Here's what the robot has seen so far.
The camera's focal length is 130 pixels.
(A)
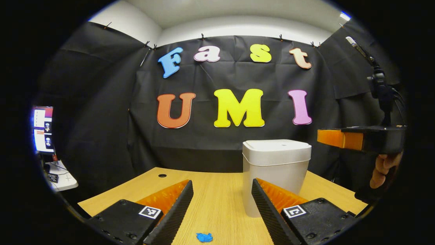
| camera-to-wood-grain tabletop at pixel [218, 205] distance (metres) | 0.38 |
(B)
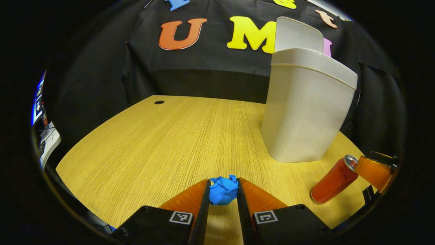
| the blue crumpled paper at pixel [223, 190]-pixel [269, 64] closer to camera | blue crumpled paper at pixel [223, 190] |
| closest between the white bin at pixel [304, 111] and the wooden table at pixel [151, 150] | white bin |
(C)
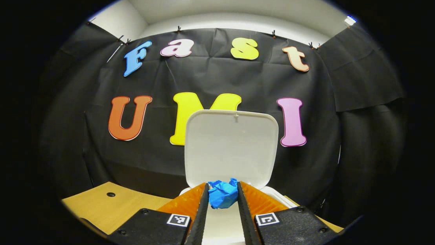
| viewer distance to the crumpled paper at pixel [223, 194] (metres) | 0.12 |
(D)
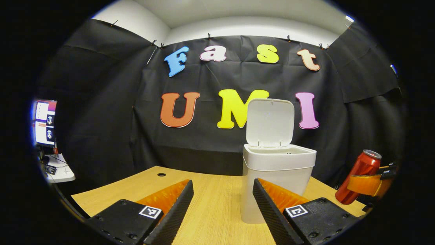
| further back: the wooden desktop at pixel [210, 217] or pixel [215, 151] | pixel [215, 151] |
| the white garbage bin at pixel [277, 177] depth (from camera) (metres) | 0.24 |
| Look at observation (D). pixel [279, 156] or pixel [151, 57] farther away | pixel [151, 57] |
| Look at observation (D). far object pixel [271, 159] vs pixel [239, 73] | pixel [239, 73] |
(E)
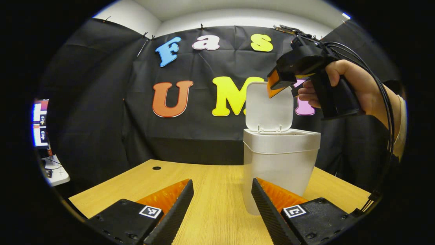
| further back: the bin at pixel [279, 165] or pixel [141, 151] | pixel [141, 151] |
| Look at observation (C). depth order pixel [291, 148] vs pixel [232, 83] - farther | pixel [232, 83] |
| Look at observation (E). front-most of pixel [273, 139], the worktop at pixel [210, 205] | pixel [273, 139] |
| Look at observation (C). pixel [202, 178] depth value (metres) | 0.24 |
